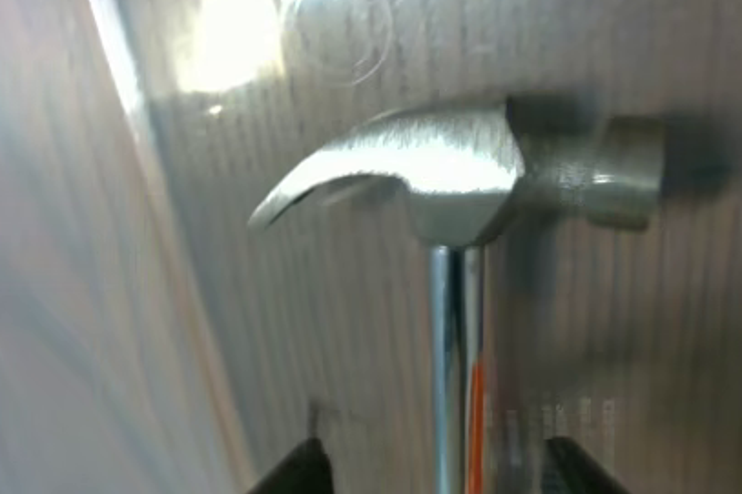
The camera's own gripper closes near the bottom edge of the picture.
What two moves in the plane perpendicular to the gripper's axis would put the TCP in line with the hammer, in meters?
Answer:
right 0.007 metres and up 0.048 metres
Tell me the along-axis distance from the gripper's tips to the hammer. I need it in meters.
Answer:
0.011 metres
